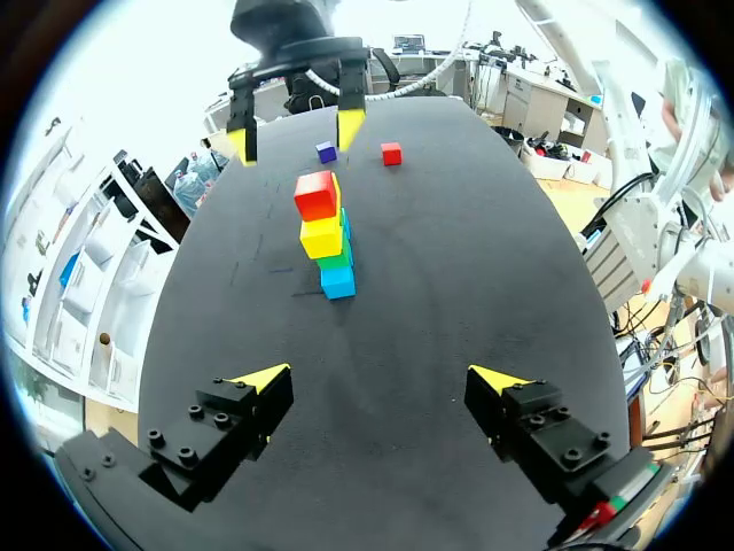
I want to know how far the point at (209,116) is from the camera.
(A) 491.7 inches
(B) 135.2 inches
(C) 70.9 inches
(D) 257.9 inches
C
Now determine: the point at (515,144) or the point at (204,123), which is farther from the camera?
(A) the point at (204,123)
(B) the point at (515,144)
A
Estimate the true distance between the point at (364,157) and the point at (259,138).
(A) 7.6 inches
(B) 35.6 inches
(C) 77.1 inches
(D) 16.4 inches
D
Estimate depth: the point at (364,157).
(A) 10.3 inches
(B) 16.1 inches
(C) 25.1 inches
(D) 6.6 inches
B
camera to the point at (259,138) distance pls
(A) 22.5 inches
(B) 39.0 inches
A
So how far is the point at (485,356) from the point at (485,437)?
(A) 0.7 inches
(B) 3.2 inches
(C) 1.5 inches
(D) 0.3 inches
B
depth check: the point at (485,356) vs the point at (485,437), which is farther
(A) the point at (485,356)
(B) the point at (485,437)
A
